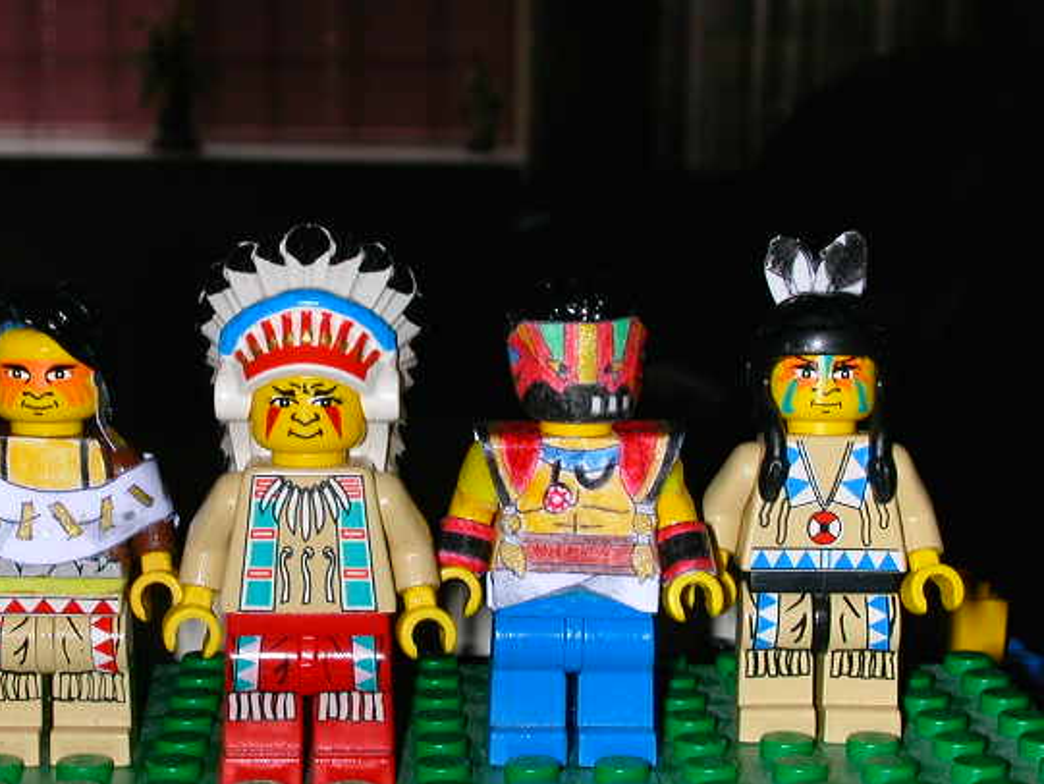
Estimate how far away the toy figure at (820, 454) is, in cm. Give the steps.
Edges: (784, 237), (857, 734)
True size ≈ 4.7 cm
Apparent size = √((857 - 784)² + (734 - 237)²) = 502 px
Focal length ≈ 2600 px
Depth = focal length × true size / apparent size = 2600 × 4.7 / 502 = 24.3 cm
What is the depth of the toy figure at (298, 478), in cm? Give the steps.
Edges: (326, 231), (323, 783)
True size ≈ 4.9 cm
Apparent size = √((326 - 323)² + (783 - 231)²) = 552 px
Depth = focal length × true size / apparent size = 2600 × 4.9 / 552 = 23.1 cm
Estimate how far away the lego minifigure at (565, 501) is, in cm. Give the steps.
Edges: (524, 315), (647, 762)
True size ≈ 4.2 cm
Apparent size = √((647 - 524)² + (762 - 315)²) = 464 px
Depth = focal length × true size / apparent size = 2600 × 4.2 / 464 = 23.5 cm
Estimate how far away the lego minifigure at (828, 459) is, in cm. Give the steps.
Edges: (779, 234), (860, 733)
True size ≈ 4.8 cm
Apparent size = √((860 - 779)² + (733 - 234)²) = 506 px
Depth = focal length × true size / apparent size = 2600 × 4.8 / 506 = 24.7 cm
